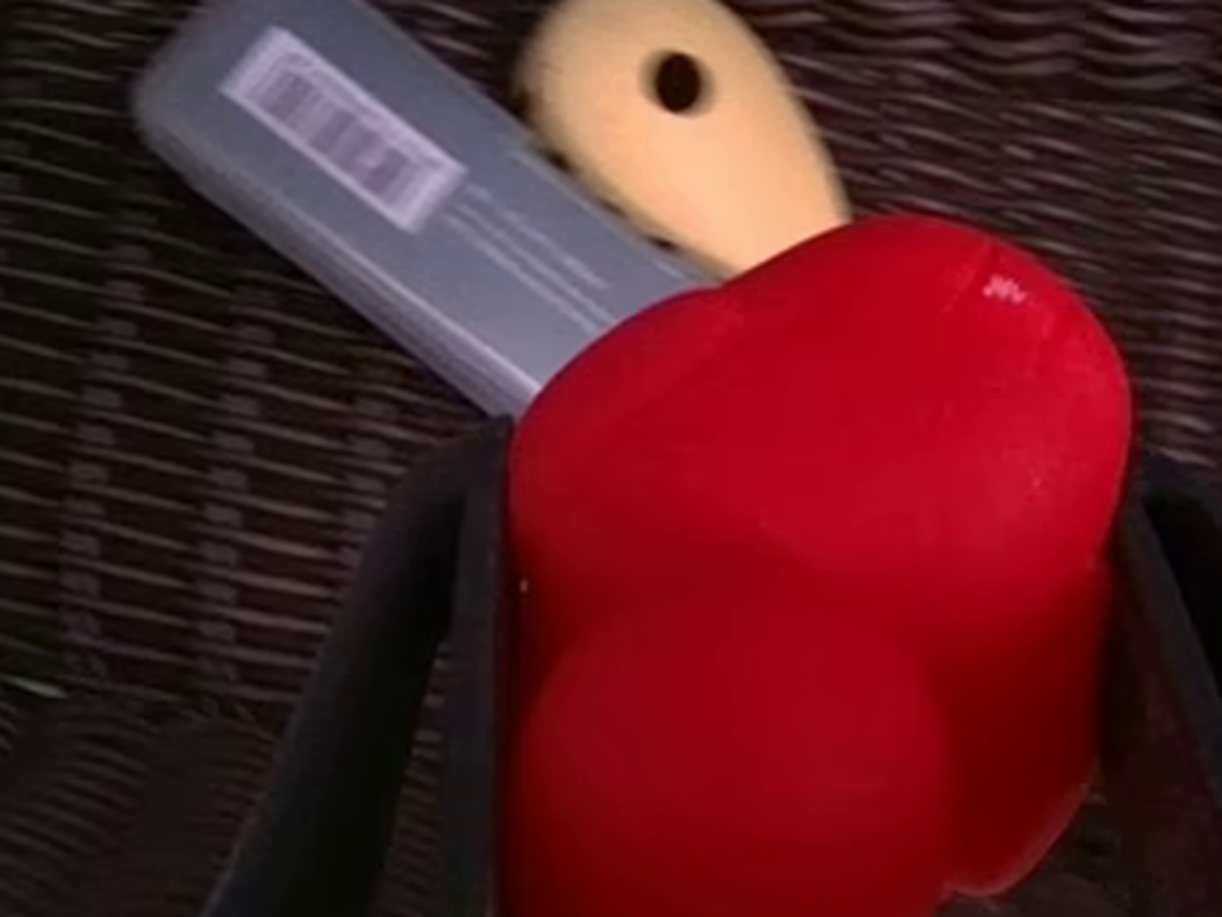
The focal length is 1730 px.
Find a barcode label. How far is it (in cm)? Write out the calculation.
Position in the image: (295, 89)
Endpoints: (245, 53), (438, 202)
Size in the image = √((438 − 245)² + (202 − 53)²) = 244 px
True size ≈ 3.8 cm
Depth = focal length × true size ÷ size in the image = 1730 × 3.8 ÷ 244 = 26.9 cm
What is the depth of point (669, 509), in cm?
10.6
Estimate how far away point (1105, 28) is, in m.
0.289
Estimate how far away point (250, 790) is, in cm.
24.6
